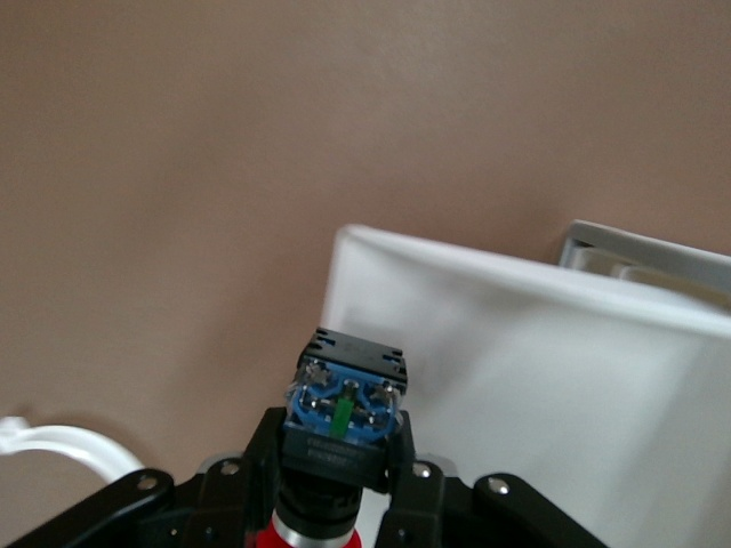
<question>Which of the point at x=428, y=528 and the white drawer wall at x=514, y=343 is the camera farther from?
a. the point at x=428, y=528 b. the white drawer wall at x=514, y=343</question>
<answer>b.</answer>
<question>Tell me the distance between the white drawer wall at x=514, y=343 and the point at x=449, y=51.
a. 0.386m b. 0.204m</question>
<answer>b.</answer>
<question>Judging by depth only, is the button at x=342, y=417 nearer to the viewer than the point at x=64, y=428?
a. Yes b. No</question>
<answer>a.</answer>
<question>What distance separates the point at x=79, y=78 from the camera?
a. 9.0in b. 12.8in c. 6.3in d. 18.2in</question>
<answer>b.</answer>
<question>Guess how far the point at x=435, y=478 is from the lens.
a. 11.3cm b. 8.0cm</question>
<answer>a.</answer>
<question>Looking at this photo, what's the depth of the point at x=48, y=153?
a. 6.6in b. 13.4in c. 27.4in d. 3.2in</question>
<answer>b.</answer>
